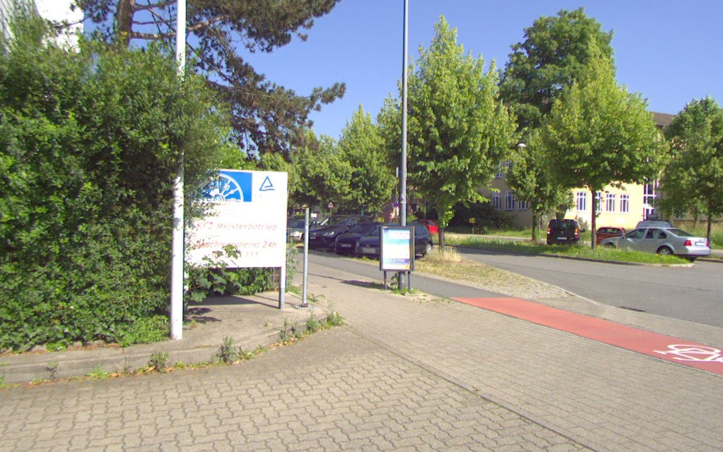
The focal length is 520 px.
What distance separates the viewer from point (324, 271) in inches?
558

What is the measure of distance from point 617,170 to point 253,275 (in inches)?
722

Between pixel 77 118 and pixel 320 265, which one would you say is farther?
pixel 320 265

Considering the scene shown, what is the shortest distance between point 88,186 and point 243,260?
271 cm

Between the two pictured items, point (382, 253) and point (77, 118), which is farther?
point (382, 253)

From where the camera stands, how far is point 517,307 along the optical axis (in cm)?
976

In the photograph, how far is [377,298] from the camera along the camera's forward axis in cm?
973

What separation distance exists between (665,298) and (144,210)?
11.5m

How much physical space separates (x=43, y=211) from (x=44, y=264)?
0.65 metres

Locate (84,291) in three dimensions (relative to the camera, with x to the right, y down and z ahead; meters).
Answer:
(-2.83, 0.64, 5.06)

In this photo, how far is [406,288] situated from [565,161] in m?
14.6

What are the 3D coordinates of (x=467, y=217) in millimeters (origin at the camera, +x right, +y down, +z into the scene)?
(10980, -837, 55135)

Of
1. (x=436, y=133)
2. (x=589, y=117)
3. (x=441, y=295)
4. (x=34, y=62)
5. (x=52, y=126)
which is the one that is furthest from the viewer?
(x=589, y=117)

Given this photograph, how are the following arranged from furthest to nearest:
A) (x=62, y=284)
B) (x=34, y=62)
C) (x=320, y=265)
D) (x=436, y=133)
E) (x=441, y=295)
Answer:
(x=436, y=133)
(x=320, y=265)
(x=441, y=295)
(x=62, y=284)
(x=34, y=62)

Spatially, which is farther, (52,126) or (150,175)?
(150,175)

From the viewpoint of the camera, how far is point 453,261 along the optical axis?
18.7m

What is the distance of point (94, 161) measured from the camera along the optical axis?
15.7ft

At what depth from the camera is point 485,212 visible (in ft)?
179

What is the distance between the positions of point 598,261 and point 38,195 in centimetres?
2005

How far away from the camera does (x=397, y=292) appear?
35.4 feet

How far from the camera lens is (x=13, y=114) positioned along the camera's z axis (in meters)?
4.29

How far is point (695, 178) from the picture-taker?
2580cm

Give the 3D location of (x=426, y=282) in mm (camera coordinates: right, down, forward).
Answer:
(1593, 1345, 13160)
